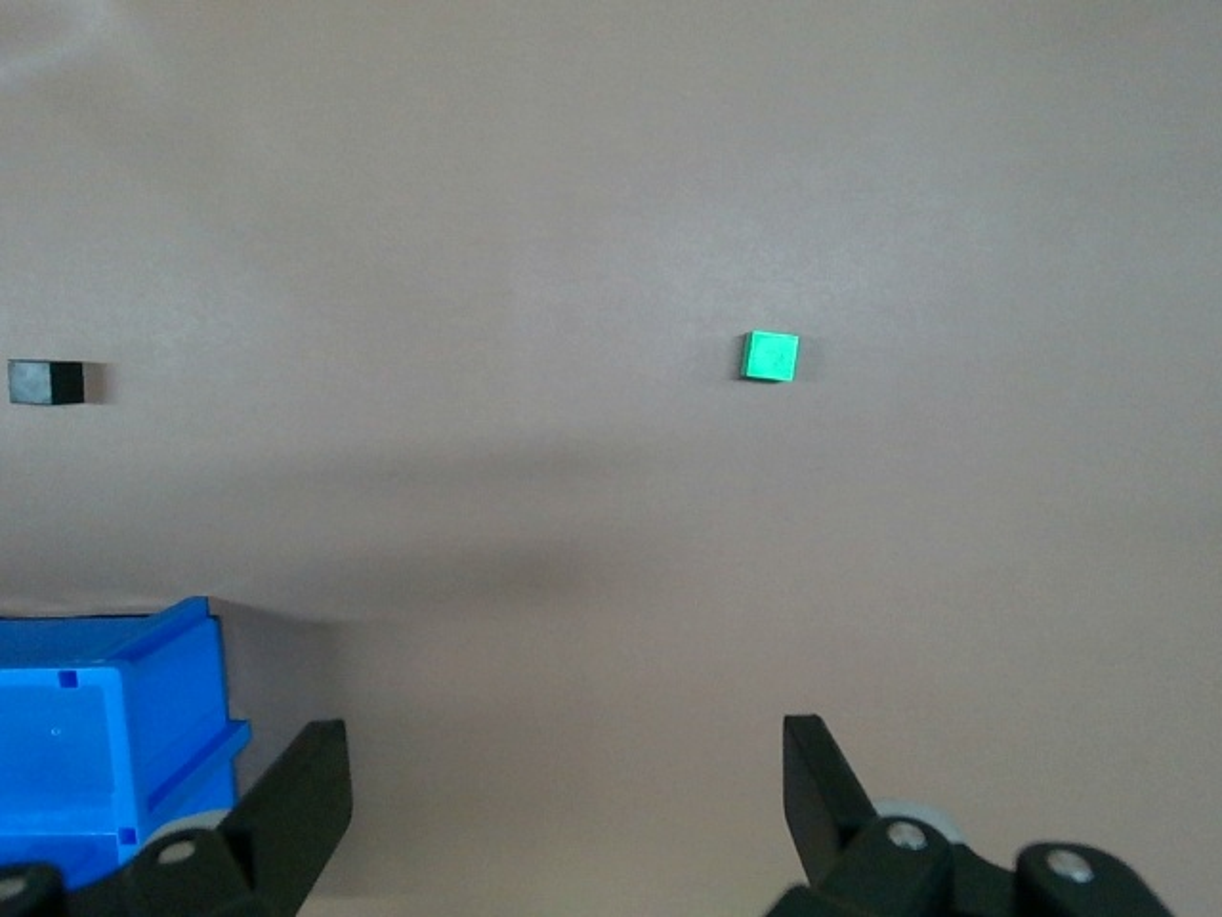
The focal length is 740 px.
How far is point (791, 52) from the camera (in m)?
0.560
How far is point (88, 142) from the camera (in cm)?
59.5
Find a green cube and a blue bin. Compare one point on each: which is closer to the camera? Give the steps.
Green cube: at (770, 352), depth ≈ 56.6 cm
Blue bin: at (121, 740), depth ≈ 50.5 cm
Compare the depths: 50.5 < 56.6
Answer: blue bin
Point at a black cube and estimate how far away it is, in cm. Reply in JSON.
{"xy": [35, 381], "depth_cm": 58.8}
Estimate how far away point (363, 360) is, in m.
0.611
